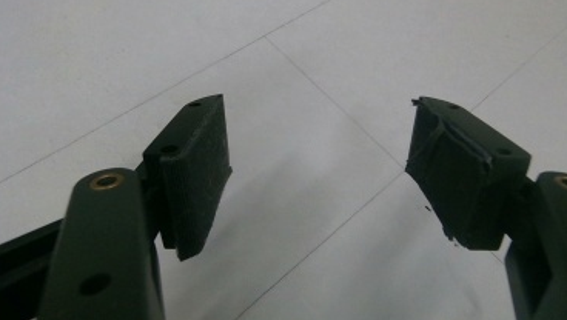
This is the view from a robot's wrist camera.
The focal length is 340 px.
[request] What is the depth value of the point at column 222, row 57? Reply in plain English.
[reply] Seen from the camera, the point at column 222, row 57 lies at a depth of 6.3in.
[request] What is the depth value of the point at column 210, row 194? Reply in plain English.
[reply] Seen from the camera, the point at column 210, row 194 lies at a depth of 3.6in.
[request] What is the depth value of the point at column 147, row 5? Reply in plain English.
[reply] Seen from the camera, the point at column 147, row 5 lies at a depth of 6.8in.
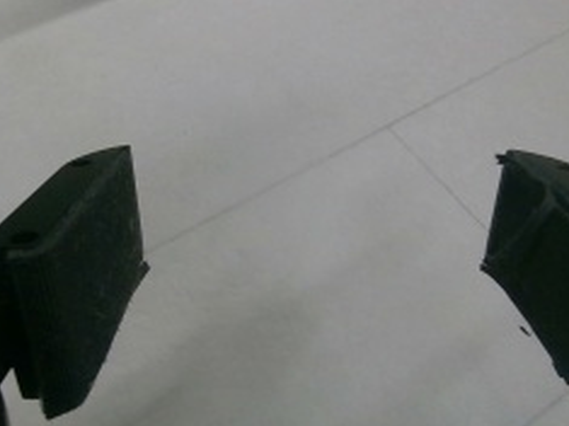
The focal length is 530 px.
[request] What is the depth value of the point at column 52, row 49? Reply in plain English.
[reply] Seen from the camera, the point at column 52, row 49 lies at a depth of 7.5in.
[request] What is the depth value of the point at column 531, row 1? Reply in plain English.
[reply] Seen from the camera, the point at column 531, row 1 lies at a depth of 8.4in.
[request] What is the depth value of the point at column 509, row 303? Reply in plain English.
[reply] Seen from the camera, the point at column 509, row 303 lies at a depth of 5.7in.
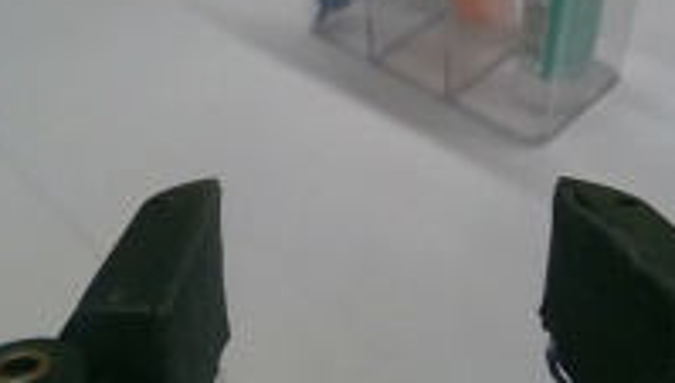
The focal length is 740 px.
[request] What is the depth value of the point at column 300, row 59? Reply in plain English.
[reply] Seen from the camera, the point at column 300, row 59 lies at a depth of 12.7in.
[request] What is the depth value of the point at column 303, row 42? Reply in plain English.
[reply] Seen from the camera, the point at column 303, row 42 lies at a depth of 13.0in.
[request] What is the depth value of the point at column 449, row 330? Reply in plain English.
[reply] Seen from the camera, the point at column 449, row 330 lies at a depth of 8.6in.
